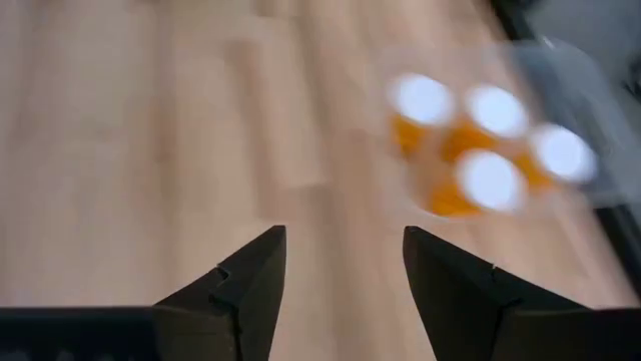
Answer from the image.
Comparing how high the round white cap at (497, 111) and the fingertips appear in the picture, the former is higher.
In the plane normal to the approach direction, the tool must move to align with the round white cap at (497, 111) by 13.1cm right and 1.7cm up.
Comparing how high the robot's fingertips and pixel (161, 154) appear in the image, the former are lower.
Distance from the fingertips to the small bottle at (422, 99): 18.0cm.
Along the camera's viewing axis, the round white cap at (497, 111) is 25.9cm out.
